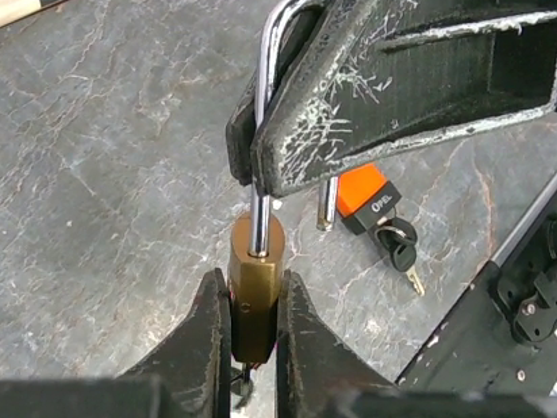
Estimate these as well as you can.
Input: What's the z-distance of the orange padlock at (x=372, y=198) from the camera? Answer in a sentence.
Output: By my estimate, the orange padlock at (x=372, y=198) is 375 millimeters from the camera.
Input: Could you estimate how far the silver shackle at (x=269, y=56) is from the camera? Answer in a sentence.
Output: The silver shackle at (x=269, y=56) lies at roughly 103 millimeters from the camera.
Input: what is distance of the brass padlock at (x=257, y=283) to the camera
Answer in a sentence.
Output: In camera coordinates, the brass padlock at (x=257, y=283) has a depth of 115 millimeters.
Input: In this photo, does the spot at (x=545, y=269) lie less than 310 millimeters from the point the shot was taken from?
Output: No
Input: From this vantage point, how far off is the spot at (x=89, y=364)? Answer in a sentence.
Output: Measured from the camera, the spot at (x=89, y=364) is 285 millimeters away.
